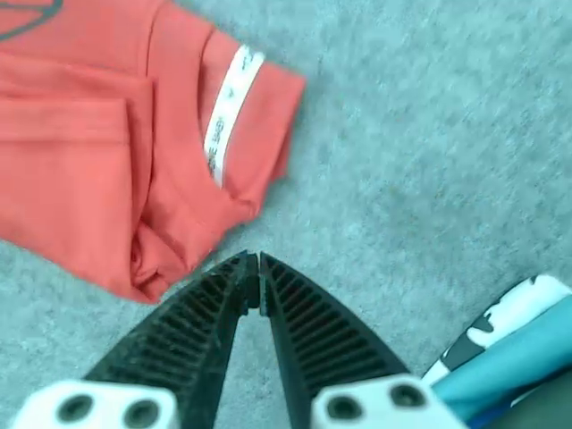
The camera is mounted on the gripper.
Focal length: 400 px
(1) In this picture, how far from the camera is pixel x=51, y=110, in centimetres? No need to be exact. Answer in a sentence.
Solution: The z-distance from the camera to pixel x=51, y=110 is 17cm.
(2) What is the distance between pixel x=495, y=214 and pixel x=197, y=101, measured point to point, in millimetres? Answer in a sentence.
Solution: As the crow flies, pixel x=495, y=214 to pixel x=197, y=101 is 151mm.
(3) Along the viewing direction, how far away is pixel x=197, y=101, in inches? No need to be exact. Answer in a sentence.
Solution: Pixel x=197, y=101 sits 7in from the camera.
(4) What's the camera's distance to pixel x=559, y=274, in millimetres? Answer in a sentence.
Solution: From the viewpoint of this photo, pixel x=559, y=274 is 210mm away.
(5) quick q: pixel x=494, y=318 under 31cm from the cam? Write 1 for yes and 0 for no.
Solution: 1
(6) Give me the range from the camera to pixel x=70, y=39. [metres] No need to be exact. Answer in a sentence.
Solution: The z-distance from the camera to pixel x=70, y=39 is 0.17m.
